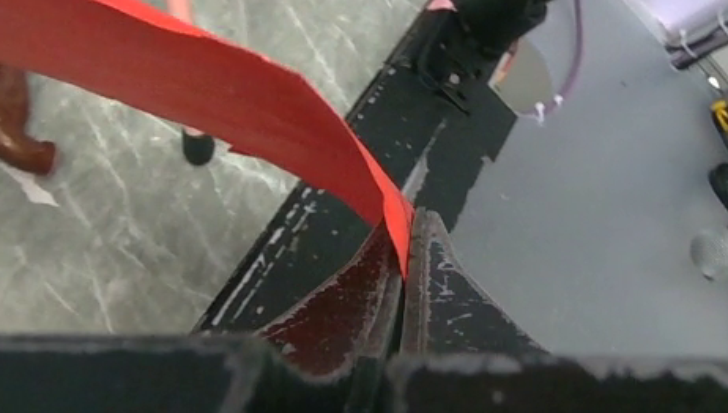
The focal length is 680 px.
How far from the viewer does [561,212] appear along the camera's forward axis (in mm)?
618

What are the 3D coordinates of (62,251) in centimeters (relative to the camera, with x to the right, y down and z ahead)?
(-16.3, 2.3, 39.5)

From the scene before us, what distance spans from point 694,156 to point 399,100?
0.431 metres

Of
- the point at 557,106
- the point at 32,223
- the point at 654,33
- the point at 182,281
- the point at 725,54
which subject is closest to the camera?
the point at 32,223

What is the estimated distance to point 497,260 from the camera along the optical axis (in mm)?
557

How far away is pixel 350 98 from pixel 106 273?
0.728ft

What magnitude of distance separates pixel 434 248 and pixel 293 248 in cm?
35.7

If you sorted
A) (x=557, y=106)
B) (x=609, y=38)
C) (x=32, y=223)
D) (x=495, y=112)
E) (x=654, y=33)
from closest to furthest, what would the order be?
(x=32, y=223) < (x=495, y=112) < (x=557, y=106) < (x=609, y=38) < (x=654, y=33)

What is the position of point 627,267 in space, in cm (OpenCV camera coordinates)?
(25.7, 5.9, 64.4)

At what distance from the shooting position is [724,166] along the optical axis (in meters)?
0.779

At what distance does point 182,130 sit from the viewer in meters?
0.448

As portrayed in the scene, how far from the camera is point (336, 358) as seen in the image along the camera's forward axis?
2.90 inches

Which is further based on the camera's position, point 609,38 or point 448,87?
point 609,38

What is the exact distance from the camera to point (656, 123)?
2.478 ft

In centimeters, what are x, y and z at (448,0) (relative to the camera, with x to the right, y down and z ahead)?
(7.9, -19.2, 61.8)

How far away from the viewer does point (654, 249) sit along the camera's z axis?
0.675 m

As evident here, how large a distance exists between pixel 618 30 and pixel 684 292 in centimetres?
31.5

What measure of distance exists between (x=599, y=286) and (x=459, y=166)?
0.591 ft

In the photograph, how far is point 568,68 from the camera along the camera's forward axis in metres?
0.692

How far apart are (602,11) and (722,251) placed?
308mm

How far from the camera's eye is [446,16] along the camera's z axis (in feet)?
1.967

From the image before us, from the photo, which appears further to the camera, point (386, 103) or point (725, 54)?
point (725, 54)

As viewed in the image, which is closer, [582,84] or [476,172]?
[476,172]
